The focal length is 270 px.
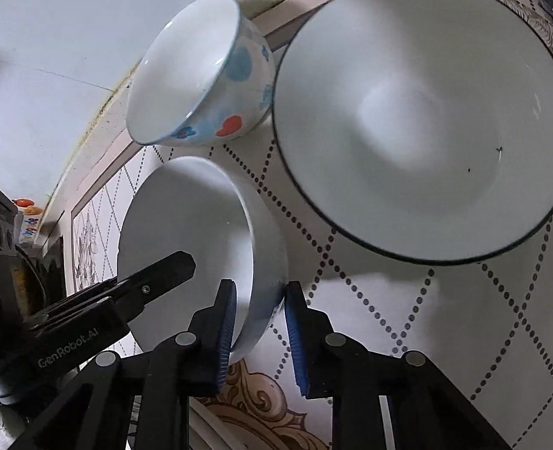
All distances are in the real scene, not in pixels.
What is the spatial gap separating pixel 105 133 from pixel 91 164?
0.097 m

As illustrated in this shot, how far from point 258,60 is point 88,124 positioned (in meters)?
0.286

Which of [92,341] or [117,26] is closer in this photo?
[92,341]

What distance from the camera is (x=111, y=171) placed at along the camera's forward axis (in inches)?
12.12

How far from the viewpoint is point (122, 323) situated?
0.114 m

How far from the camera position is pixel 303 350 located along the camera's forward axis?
7.1 cm

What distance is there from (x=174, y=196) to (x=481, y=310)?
170mm

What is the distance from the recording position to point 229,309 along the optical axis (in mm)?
88

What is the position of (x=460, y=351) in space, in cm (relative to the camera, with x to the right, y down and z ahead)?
(9.1, 6.2, 9.7)

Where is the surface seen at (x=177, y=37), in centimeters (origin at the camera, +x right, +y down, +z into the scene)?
(-7.2, -13.9, 15.3)

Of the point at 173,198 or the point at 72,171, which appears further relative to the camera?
the point at 72,171

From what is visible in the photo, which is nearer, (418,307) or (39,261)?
(418,307)

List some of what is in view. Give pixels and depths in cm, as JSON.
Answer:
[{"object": "wide dark-rimmed white bowl", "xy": [424, 121], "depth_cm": 11.4}]

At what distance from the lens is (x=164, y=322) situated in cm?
14.4

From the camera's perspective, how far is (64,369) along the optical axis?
8.1cm

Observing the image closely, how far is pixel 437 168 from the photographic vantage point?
0.110 m

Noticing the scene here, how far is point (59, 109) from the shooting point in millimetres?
223

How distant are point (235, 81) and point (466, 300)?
6.03 inches
